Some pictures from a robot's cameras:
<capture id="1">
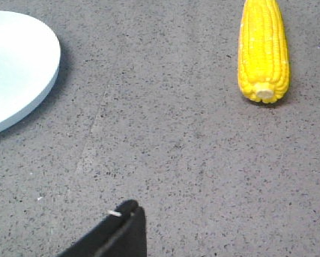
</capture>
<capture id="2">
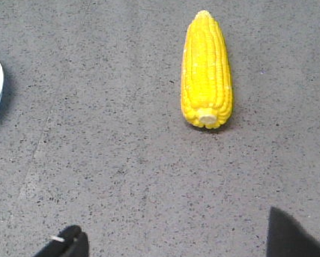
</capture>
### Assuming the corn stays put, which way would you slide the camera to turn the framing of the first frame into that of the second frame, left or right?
right

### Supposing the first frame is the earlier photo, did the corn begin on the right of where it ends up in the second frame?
yes

